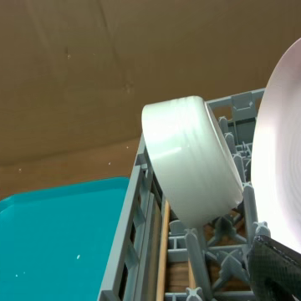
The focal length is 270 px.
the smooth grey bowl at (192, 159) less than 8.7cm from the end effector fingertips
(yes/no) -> no
